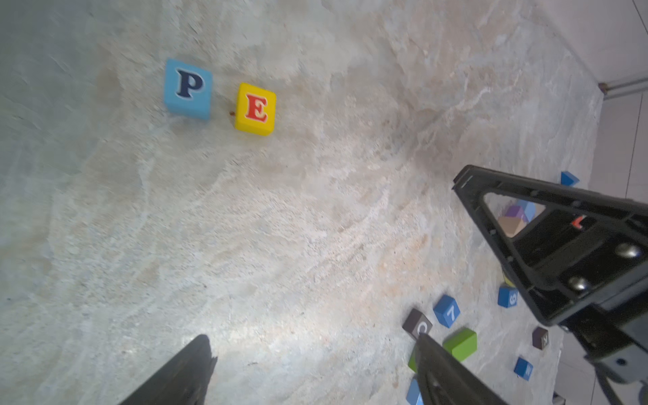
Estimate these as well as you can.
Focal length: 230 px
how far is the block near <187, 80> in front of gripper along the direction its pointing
115 millimetres
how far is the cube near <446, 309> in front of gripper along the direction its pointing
155 millimetres
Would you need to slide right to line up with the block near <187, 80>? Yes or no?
no
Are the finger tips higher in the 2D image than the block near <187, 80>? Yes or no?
no
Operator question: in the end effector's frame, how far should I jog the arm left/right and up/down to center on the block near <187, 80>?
left by 87 millimetres and up by 93 millimetres
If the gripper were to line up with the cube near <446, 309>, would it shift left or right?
right
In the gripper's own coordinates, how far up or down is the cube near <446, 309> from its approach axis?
down by 160 millimetres
